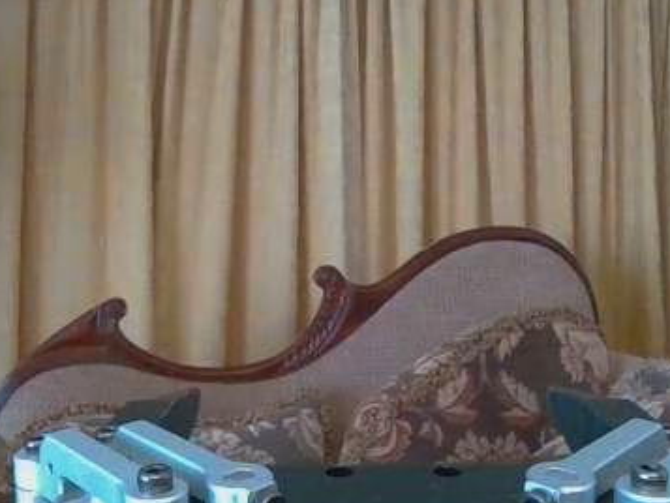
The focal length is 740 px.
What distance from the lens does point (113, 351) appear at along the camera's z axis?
1843 mm

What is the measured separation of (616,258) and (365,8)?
4.319ft

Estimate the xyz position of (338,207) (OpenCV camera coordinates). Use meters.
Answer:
(0.013, -0.147, 2.464)

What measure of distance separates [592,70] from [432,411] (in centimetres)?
162.9

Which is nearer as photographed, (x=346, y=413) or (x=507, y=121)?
(x=346, y=413)

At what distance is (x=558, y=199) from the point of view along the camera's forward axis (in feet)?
8.872

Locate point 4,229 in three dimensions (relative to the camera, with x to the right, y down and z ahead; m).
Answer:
(-1.017, -0.067, 2.276)

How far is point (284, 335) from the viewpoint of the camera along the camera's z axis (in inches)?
96.22

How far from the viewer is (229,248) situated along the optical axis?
2.434 m

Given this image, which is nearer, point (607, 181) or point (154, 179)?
point (154, 179)

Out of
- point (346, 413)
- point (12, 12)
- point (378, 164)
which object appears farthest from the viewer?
point (378, 164)

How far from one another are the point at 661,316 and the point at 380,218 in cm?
112.6

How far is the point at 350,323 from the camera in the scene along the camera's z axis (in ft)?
6.554

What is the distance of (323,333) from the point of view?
6.481ft

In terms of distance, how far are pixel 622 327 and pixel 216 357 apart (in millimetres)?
1507

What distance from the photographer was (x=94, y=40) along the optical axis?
2.330 meters

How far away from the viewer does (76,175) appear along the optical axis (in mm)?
2331

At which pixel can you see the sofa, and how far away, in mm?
(355, 372), 1931 mm
